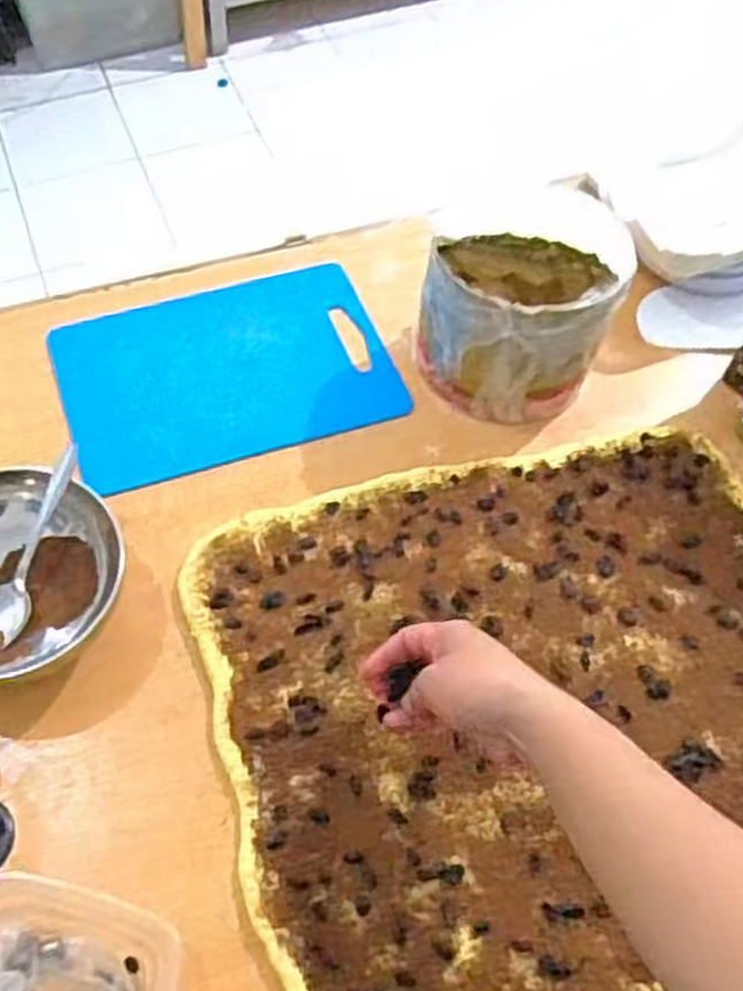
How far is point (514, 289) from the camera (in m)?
0.673
